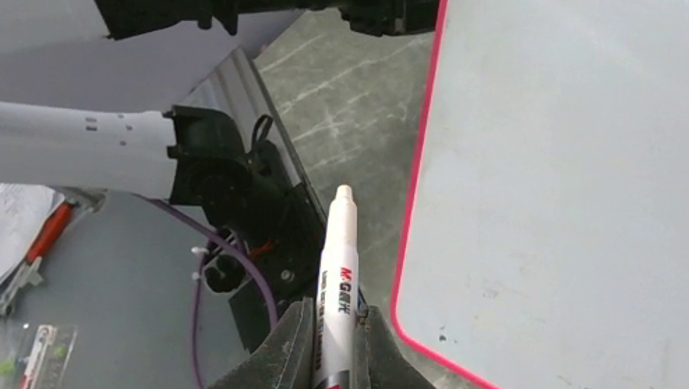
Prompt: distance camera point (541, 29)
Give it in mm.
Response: 361 millimeters

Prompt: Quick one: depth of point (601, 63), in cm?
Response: 33.5 centimeters

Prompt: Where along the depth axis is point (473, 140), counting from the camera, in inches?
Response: 15.8 inches

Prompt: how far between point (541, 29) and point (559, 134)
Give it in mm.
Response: 63 millimeters

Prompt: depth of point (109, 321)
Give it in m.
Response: 0.734 meters

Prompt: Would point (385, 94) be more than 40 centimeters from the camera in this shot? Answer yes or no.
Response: yes

